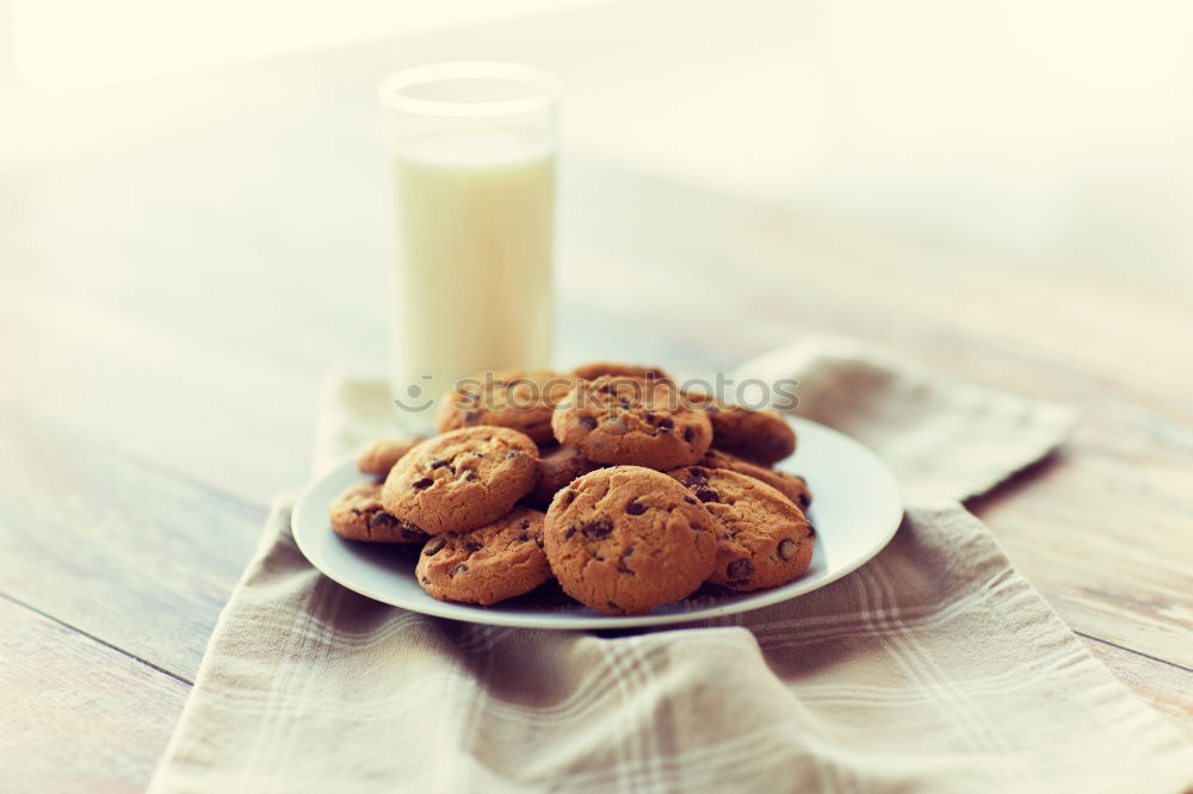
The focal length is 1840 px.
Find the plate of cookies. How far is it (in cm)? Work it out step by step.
Location: (598, 506)
Edge pixels: (292, 520), (898, 496)
Apparent size = √((898 − 292)² + (520 − 496)²) = 606 px
True size ≈ 20.5 cm
Depth = focal length × true size / apparent size = 1840 × 20.5 / 606 = 62.2 cm
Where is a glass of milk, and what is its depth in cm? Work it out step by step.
Location: (469, 227)
Edge pixels: (430, 423), (480, 62)
Apparent size = √((480 − 430)² + (423 − 62)²) = 364 px
True size ≈ 15.4 cm
Depth = focal length × true size / apparent size = 1840 × 15.4 / 364 = 77.8 cm
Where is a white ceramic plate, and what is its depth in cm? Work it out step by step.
Location: (833, 514)
Edge pixels: (322, 571), (900, 519)
Apparent size = √((900 − 322)² + (571 − 519)²) = 580 px
True size ≈ 20.0 cm
Depth = focal length × true size / apparent size = 1840 × 20.0 / 580 = 63.4 cm
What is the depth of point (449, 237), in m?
0.77
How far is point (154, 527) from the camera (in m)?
0.69
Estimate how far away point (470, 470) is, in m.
0.62
